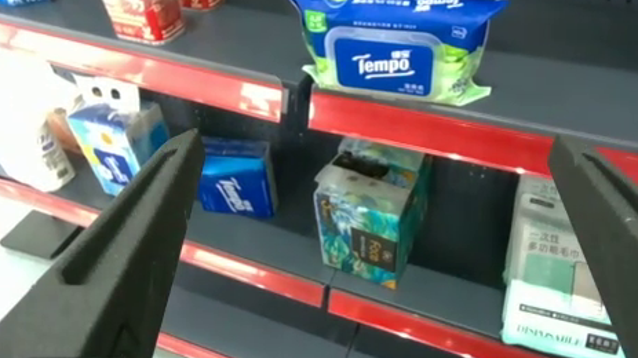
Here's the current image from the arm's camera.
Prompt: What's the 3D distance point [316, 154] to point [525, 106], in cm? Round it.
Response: 53

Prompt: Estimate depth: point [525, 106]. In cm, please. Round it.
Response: 44

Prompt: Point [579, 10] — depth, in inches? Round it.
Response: 23

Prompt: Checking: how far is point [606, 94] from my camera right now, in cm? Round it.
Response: 45

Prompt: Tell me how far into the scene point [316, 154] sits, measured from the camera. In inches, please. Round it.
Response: 36

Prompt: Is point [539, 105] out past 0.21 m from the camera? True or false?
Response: True.

